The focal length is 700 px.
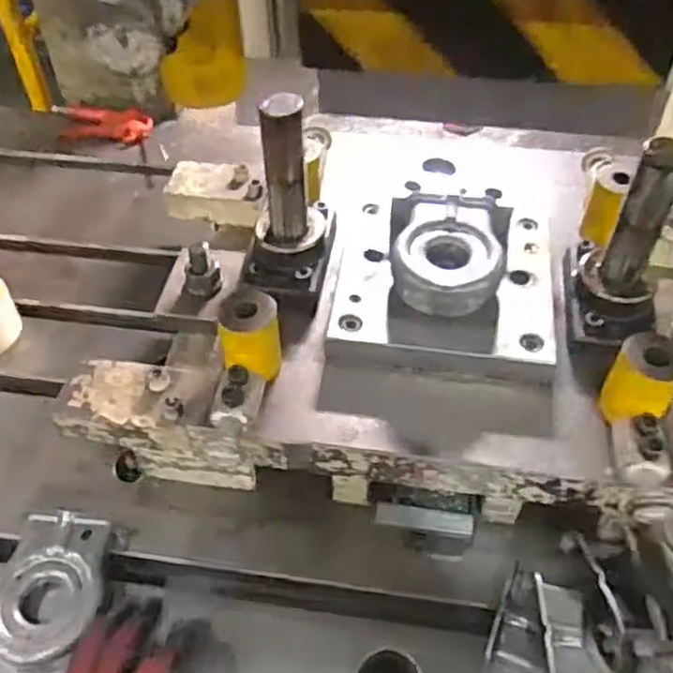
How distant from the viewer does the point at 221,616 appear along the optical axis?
599 millimetres

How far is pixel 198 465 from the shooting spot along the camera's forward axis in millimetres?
639

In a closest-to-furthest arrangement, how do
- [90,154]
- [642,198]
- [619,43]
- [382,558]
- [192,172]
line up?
1. [619,43]
2. [642,198]
3. [382,558]
4. [192,172]
5. [90,154]

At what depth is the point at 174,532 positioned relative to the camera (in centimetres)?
64.6

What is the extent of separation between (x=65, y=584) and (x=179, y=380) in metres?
0.196

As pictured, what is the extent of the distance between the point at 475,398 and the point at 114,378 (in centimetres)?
33.4

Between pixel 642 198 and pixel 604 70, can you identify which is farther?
pixel 642 198

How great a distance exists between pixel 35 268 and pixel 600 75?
680 mm

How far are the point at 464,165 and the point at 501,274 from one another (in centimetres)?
41.5

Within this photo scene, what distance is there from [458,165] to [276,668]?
714mm

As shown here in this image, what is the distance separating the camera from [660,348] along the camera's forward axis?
0.567 metres

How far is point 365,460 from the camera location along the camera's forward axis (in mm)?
590

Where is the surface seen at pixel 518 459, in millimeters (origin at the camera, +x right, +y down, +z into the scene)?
(147, 100, 568)

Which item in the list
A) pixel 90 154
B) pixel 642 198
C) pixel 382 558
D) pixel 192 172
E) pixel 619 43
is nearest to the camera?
pixel 619 43

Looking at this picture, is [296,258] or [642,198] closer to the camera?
[642,198]

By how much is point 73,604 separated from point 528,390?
1.413 ft

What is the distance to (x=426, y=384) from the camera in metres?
0.661

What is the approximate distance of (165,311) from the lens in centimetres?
72.1

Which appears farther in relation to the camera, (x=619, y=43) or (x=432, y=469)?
(x=432, y=469)

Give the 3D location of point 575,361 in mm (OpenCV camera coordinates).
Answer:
(221, 23, 653)

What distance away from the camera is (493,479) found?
22.88 inches

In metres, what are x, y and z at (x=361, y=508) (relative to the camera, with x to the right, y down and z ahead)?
(0.023, 0.157, 0.641)

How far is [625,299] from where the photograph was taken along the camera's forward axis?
0.634 meters
